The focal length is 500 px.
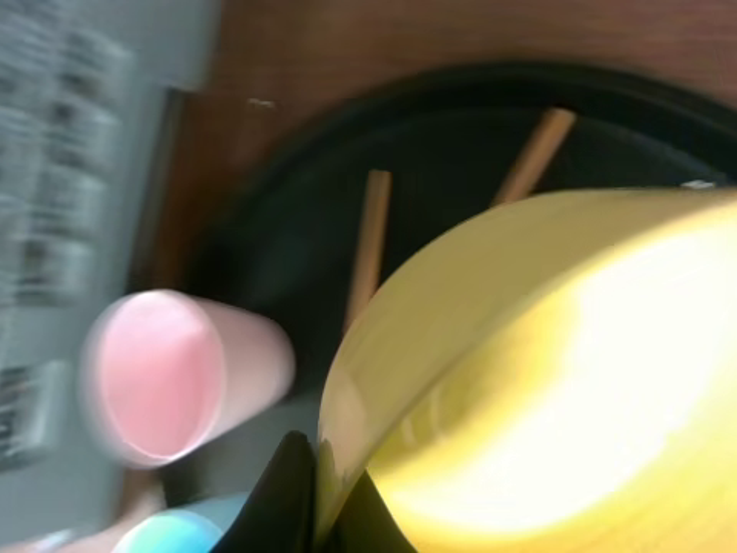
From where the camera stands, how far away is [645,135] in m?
0.234

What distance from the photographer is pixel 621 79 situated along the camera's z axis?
0.776 feet

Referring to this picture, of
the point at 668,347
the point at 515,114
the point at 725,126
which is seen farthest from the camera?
the point at 515,114

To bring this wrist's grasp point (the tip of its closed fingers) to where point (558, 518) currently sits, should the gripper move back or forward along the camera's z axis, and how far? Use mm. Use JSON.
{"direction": "forward", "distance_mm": 32}

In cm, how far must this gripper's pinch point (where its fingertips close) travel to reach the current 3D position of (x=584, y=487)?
7.1

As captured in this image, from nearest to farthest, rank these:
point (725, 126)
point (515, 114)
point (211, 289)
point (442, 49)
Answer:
1. point (725, 126)
2. point (515, 114)
3. point (442, 49)
4. point (211, 289)

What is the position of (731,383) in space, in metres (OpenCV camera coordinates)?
(0.075, 0.022, 0.112)

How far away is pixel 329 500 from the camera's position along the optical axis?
69 millimetres

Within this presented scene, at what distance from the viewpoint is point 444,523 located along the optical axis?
0.123 metres

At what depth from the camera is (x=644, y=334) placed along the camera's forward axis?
117 millimetres

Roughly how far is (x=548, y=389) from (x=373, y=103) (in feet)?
0.634

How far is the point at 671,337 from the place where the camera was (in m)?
0.116

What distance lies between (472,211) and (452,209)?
1.0 cm

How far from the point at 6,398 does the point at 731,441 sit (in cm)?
31.5

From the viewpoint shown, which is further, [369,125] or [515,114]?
[369,125]

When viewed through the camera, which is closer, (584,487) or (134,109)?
(584,487)

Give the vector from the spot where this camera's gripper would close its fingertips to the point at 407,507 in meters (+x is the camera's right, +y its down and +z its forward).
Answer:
(0.020, 0.021, 0.027)

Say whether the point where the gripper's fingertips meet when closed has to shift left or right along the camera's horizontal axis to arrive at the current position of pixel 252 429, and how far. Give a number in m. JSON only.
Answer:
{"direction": "left", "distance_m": 0.060}

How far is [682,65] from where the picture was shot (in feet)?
0.781

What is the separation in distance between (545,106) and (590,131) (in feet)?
0.077

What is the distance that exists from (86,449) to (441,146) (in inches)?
11.42

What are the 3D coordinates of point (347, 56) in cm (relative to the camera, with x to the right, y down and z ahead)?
(-1.3, -13.3, 29.9)

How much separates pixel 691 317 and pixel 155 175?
12.41 inches

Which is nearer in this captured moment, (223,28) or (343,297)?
(343,297)

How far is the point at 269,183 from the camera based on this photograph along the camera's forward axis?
297 millimetres

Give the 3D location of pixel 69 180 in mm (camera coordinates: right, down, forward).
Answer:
(-173, -56, 271)

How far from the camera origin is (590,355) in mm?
122
